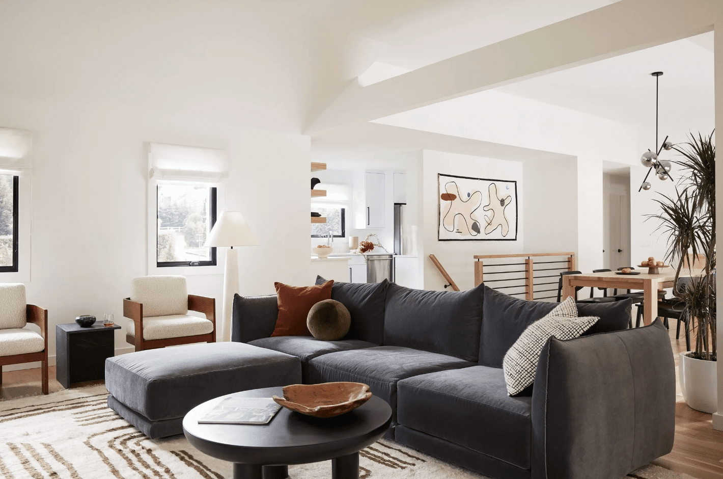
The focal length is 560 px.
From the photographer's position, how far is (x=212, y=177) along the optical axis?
232 inches

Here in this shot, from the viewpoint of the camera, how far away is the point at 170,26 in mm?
4555

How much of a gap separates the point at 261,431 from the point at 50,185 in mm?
3963

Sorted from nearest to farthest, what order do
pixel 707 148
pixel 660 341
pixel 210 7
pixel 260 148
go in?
1. pixel 660 341
2. pixel 707 148
3. pixel 210 7
4. pixel 260 148

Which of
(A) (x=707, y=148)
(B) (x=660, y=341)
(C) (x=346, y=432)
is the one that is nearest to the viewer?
(C) (x=346, y=432)

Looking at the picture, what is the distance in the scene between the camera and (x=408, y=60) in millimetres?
5918

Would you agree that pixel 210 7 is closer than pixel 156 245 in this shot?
Yes

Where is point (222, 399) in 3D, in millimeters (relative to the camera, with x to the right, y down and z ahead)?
(-614, 704, 2479)

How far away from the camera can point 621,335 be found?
2516 mm

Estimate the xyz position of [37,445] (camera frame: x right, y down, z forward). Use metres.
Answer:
(-1.72, 1.09, 2.98)

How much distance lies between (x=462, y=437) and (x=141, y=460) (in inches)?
61.1

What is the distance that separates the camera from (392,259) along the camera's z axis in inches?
348

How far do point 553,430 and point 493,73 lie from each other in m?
3.04

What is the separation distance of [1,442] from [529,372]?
2.77m

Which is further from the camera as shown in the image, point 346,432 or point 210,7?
point 210,7

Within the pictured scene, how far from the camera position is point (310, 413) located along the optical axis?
6.97ft

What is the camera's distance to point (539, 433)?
2.24 metres

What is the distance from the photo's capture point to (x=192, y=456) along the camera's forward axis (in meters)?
2.80

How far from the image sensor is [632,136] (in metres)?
9.08

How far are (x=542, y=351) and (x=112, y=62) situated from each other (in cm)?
425

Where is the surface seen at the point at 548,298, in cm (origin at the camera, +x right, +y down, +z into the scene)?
(299, 94, 901)

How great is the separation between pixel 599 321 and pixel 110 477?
93.6 inches

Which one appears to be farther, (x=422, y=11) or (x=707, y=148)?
(x=422, y=11)
